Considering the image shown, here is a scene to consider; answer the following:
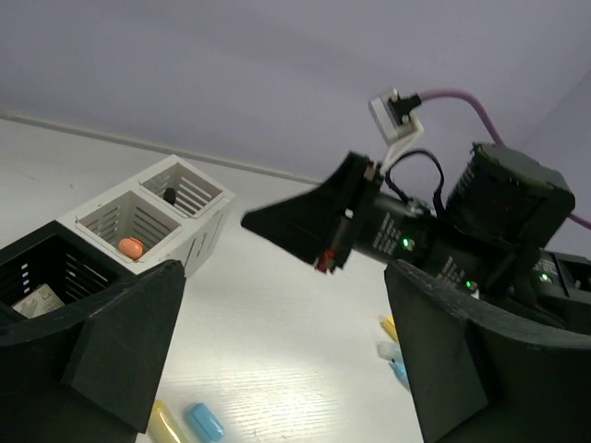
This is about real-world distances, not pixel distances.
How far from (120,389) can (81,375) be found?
20 mm

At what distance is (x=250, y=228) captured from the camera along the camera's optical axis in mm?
324

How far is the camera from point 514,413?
65 mm

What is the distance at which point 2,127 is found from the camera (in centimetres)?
57.3

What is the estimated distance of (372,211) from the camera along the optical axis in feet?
0.923

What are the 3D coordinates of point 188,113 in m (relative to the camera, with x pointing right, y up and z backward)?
(-0.214, 0.221, -0.704)

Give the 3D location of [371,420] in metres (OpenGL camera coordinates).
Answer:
(0.099, -0.260, -0.482)

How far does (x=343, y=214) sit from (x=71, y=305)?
0.719 ft

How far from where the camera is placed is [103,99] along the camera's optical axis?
0.651 meters

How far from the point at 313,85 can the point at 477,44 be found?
0.343 metres

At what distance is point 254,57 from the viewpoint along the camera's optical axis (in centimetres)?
65.3

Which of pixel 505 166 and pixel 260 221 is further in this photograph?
pixel 260 221

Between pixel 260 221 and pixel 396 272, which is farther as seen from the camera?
pixel 260 221

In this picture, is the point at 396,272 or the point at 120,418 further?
the point at 396,272

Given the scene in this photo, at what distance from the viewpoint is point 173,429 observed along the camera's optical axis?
371mm

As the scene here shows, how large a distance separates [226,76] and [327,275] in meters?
0.411

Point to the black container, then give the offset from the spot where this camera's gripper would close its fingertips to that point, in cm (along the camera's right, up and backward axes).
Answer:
(46, 268), offset (-23.6, -2.4, -19.4)

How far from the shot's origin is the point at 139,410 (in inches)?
4.29
